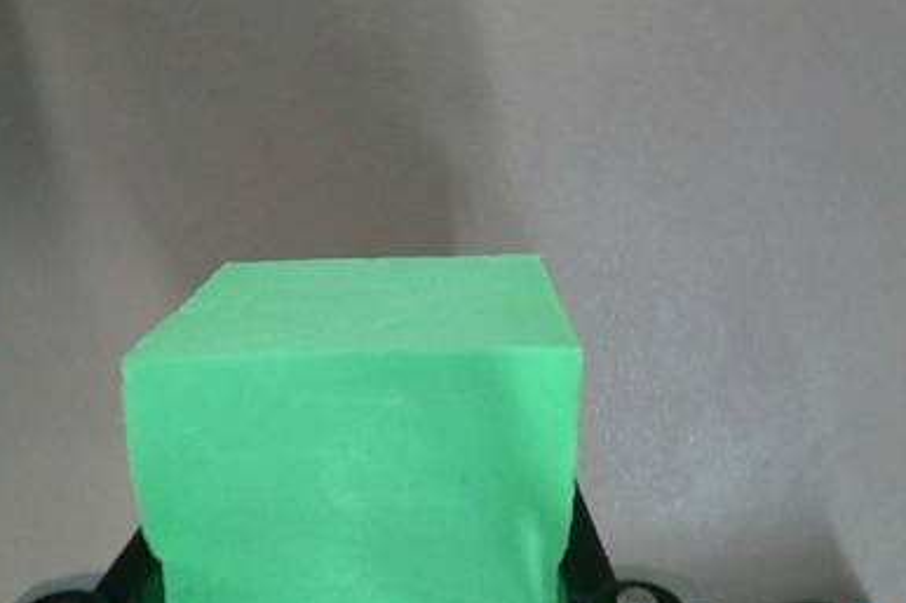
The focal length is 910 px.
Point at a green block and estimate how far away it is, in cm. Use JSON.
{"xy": [357, 428], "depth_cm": 11.5}
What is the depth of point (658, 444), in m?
0.235
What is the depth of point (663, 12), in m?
0.224
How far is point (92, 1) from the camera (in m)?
0.227
